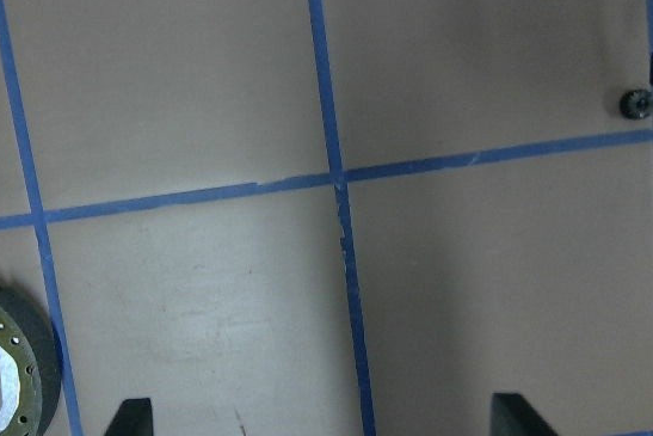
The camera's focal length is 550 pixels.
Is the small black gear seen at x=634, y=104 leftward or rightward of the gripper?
Hmm, right.
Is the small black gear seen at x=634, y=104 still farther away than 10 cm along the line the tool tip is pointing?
yep
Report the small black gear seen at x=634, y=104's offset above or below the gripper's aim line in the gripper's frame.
You'd move 10.6 cm up.
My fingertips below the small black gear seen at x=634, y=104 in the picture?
Yep.
